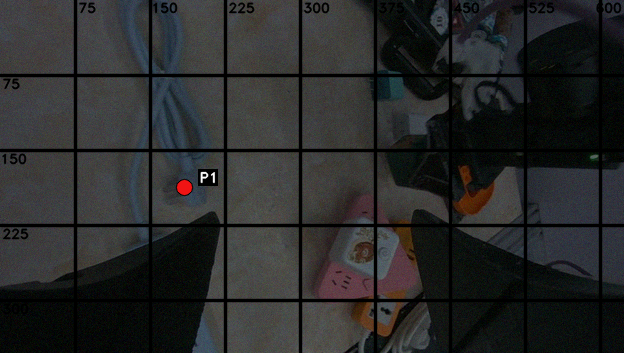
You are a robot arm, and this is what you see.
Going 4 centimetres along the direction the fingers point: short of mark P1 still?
Yes
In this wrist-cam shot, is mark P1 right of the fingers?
No
